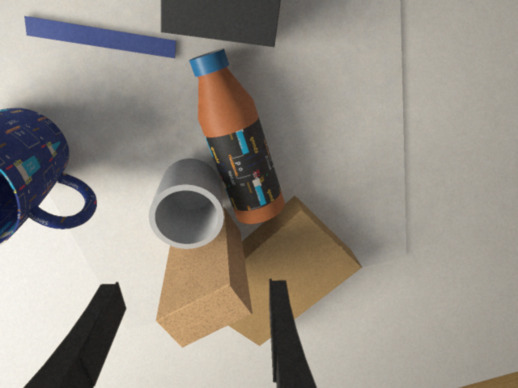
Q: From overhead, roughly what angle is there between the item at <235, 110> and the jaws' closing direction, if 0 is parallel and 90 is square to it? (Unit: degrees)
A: 74
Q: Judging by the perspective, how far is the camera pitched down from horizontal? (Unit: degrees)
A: 63
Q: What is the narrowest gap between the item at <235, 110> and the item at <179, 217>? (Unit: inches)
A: 0.2
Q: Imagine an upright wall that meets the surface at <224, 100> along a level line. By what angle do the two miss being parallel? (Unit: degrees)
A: 67
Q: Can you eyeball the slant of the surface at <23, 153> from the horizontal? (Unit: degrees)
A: 88
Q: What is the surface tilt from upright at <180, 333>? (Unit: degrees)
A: 90
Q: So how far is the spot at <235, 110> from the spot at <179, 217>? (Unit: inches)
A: 4.8
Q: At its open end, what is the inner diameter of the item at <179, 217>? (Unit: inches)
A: 2.0
